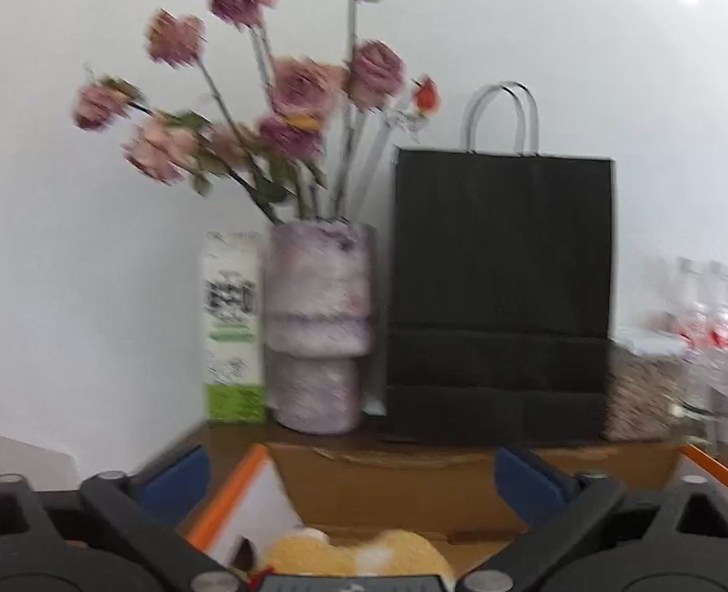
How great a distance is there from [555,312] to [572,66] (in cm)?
36.1

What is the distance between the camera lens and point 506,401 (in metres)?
0.49

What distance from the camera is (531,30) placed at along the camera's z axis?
0.56 m

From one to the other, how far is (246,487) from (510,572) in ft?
0.74

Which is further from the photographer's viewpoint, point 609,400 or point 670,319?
point 670,319

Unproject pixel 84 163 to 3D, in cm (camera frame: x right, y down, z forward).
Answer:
(-46.1, -23.0, 65.5)

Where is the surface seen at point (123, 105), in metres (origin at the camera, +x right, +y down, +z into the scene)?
(-0.272, -0.224, 0.453)

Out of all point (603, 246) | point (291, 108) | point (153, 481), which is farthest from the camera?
point (603, 246)

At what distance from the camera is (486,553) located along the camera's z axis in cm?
28.3

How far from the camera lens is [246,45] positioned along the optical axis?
0.61 m

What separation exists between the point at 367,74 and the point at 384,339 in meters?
0.30

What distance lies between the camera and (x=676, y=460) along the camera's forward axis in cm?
29.0

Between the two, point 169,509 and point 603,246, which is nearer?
point 169,509

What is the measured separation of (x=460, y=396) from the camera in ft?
1.62

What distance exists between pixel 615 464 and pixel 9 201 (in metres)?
0.99

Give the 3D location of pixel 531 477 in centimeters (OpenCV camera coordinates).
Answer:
(4.4, 4.7, 11.0)

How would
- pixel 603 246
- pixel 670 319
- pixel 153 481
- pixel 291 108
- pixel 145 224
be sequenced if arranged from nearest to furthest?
pixel 153 481 → pixel 291 108 → pixel 603 246 → pixel 670 319 → pixel 145 224

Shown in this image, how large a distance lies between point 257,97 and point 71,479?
29.38 inches

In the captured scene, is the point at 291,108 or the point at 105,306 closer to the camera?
the point at 291,108

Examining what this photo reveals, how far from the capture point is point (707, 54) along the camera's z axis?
0.52m

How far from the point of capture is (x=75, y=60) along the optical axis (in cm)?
64.2

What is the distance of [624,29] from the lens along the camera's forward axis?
53.7cm

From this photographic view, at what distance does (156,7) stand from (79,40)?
169 mm
